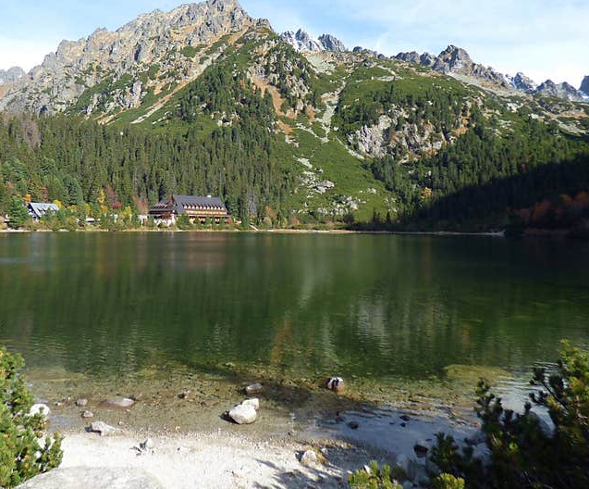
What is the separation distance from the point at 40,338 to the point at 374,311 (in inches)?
1160

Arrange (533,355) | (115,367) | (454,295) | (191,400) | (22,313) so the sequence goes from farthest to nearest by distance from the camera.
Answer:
(454,295), (22,313), (533,355), (115,367), (191,400)

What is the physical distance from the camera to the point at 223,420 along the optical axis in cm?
1971

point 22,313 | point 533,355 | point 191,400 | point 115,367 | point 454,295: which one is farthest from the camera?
point 454,295

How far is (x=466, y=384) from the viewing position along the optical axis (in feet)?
84.7

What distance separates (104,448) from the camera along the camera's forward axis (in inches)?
620

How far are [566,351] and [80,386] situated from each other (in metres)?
22.6

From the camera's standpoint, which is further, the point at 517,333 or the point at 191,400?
the point at 517,333

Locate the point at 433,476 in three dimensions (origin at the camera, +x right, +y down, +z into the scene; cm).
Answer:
(345, 583, 1139)

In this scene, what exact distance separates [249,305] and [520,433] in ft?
116

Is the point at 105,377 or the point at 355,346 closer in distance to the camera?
the point at 105,377

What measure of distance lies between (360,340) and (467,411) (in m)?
12.6

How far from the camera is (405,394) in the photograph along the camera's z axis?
23961 millimetres

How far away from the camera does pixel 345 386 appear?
2468 centimetres

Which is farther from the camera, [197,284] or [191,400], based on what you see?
[197,284]

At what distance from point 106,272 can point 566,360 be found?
61.9 meters

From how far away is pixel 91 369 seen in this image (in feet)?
84.9

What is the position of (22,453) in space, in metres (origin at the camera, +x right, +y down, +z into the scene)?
(-6.96, 5.34, 10.93)

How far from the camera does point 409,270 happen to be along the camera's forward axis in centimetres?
7565

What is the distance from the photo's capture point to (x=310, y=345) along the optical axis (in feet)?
106

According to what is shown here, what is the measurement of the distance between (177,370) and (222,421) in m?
7.77

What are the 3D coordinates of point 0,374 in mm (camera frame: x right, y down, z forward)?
(-7317, 3240, 10531)

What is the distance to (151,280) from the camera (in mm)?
58414
